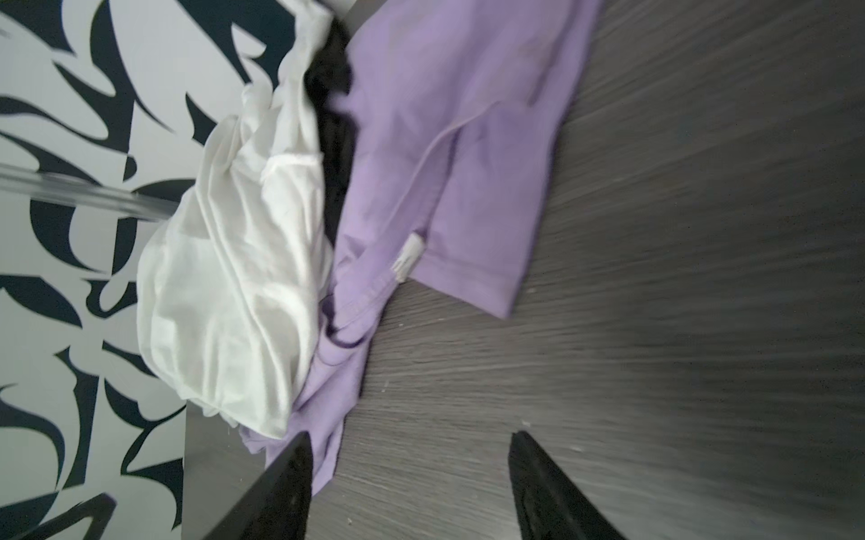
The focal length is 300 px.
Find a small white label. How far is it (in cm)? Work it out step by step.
Pixel: (412, 248)
Endpoints: (395, 277), (420, 237)
Apparent size = √((420 − 395)² + (277 − 237)²) = 47 px
Physical size ≈ 2.8 cm
Distance from the camera = focal length × physical size ÷ apparent size = 300 × 2.8 ÷ 47 = 17.9 cm
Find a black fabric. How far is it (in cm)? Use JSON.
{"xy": [329, 74], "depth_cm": 23.1}
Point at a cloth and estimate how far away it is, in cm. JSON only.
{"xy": [466, 70], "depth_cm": 16.2}
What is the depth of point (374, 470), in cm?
20.8
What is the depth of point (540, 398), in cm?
13.7
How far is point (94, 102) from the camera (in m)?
0.401
